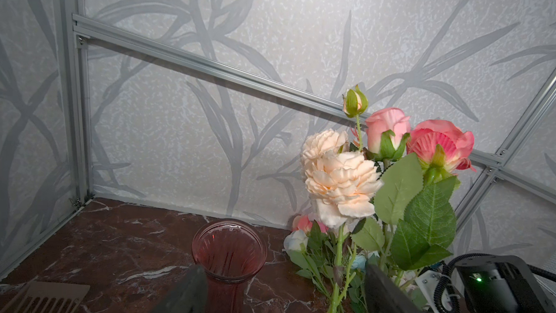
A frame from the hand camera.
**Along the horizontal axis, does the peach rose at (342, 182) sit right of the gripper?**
Yes

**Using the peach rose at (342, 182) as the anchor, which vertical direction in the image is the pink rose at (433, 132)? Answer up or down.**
Up

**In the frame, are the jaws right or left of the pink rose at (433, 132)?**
Left

